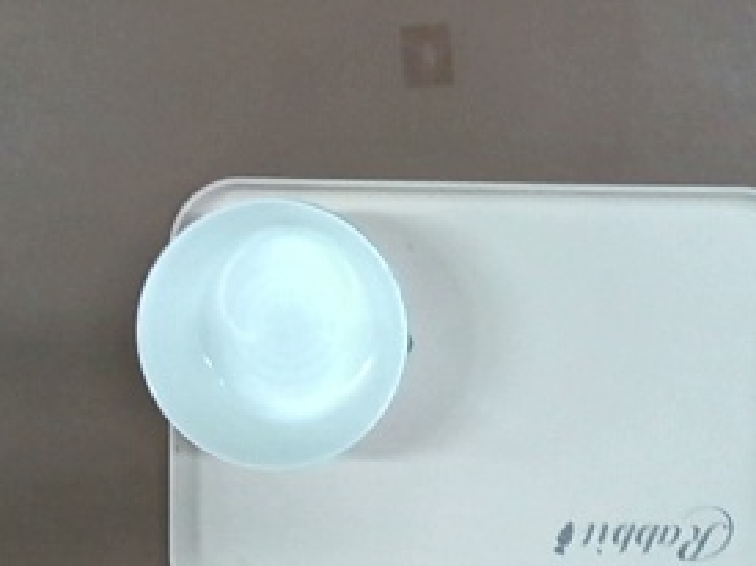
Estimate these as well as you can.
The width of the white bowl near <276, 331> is 12.1 centimeters.
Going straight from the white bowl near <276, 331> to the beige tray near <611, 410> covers 16.6 centimeters.
